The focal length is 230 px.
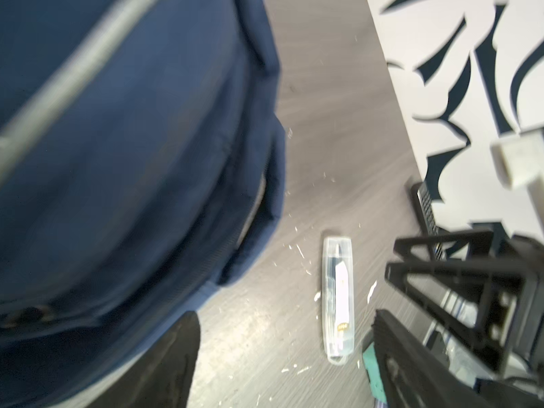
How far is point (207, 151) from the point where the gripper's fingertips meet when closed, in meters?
0.11

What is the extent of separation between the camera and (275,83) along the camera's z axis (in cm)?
19.5

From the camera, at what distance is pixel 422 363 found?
0.216 feet

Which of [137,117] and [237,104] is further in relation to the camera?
[237,104]

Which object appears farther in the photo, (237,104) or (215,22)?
(237,104)

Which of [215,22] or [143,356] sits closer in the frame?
[143,356]

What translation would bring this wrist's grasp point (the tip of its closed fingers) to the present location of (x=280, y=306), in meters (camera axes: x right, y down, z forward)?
(0.006, 0.056, 0.153)

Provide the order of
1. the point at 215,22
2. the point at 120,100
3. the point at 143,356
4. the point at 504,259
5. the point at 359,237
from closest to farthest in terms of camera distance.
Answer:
the point at 143,356 → the point at 120,100 → the point at 504,259 → the point at 215,22 → the point at 359,237

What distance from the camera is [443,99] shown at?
468 millimetres

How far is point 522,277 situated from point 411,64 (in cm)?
52.6

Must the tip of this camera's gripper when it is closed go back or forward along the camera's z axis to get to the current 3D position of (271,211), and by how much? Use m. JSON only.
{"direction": "forward", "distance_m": 0.093}

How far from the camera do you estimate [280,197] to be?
196mm

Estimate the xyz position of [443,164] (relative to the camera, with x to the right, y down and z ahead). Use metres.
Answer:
(0.400, -0.087, 0.513)

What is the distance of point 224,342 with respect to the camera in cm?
21.1

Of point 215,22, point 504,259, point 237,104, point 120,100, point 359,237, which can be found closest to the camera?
point 120,100

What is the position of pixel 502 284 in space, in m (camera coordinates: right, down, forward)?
(0.131, 0.043, 0.125)

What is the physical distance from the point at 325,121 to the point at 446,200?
1.346ft

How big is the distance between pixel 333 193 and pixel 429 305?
7.48 inches

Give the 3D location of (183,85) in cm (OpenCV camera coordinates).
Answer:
(-4.9, -6.2, 12.8)

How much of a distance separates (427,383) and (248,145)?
15.6 centimetres

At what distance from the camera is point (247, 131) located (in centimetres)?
17.7

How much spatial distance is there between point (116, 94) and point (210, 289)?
0.399ft

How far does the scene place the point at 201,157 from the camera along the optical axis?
0.502 ft

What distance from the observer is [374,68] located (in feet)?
1.50

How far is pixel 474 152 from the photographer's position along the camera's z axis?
0.46 m

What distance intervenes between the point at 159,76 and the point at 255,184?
8.5 centimetres

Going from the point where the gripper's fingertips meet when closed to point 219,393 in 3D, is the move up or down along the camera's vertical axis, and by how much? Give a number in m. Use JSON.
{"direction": "down", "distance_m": 0.105}
